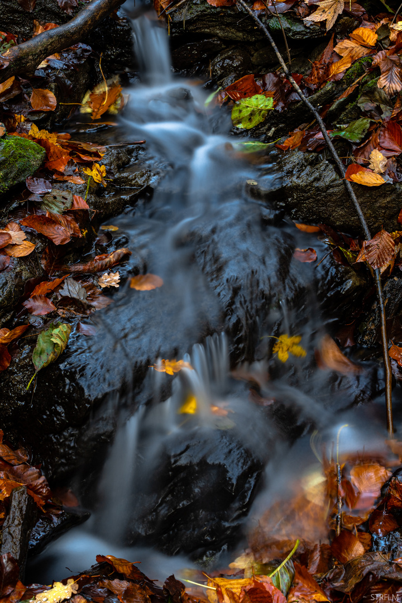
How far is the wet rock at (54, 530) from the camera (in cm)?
203.9
